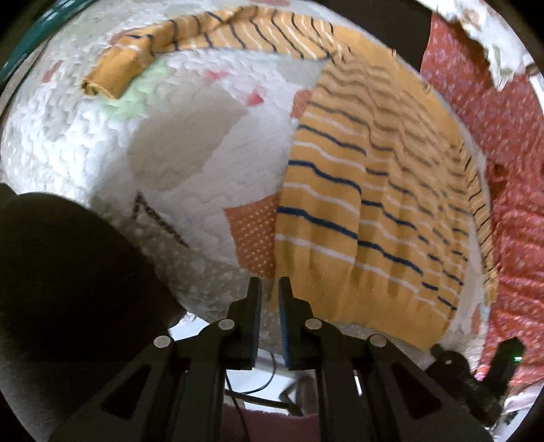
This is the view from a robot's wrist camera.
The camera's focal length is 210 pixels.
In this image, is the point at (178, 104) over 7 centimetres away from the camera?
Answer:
yep
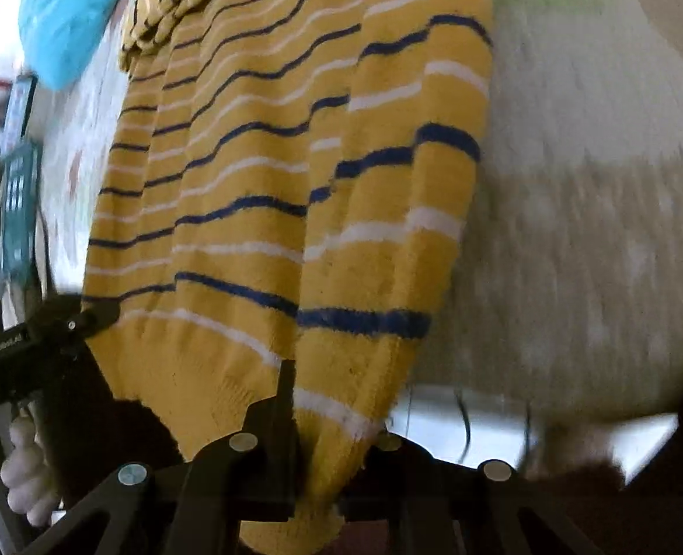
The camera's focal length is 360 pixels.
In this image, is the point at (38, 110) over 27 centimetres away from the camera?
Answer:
yep
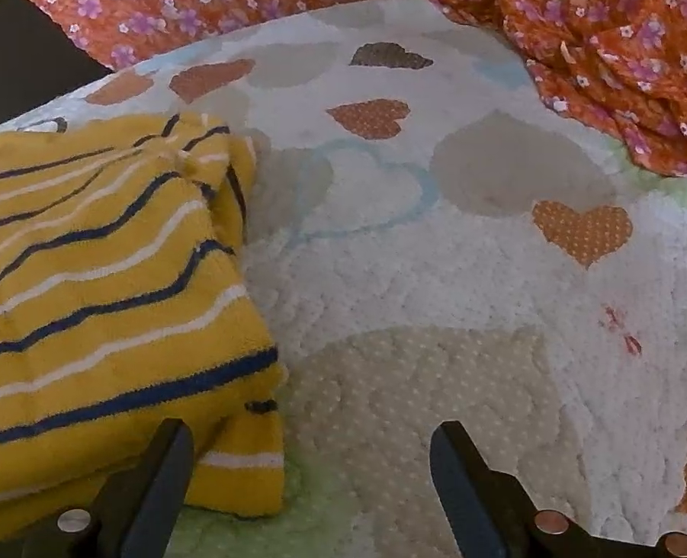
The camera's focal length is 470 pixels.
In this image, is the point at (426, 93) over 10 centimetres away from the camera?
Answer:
yep
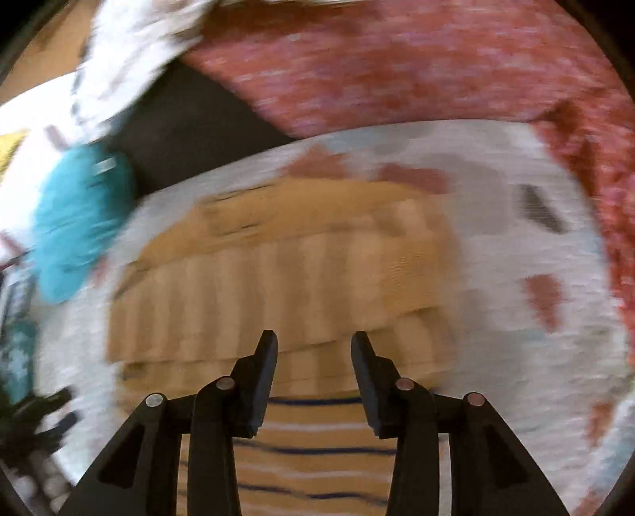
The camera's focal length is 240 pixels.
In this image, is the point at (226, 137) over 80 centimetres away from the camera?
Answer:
nope
